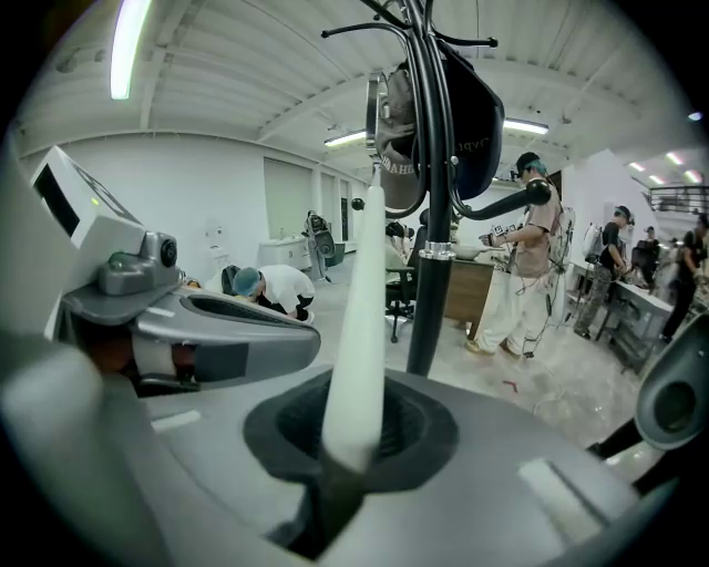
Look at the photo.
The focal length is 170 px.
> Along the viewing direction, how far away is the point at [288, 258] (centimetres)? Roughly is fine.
Somewhere near 311 cm.
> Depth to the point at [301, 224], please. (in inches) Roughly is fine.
It's about 150 in away.
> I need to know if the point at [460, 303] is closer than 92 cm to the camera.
no
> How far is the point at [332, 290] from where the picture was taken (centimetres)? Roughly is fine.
279 cm or so.
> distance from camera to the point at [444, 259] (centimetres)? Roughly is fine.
I'd say 22 cm.
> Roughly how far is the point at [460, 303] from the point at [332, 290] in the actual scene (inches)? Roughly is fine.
About 77 in.
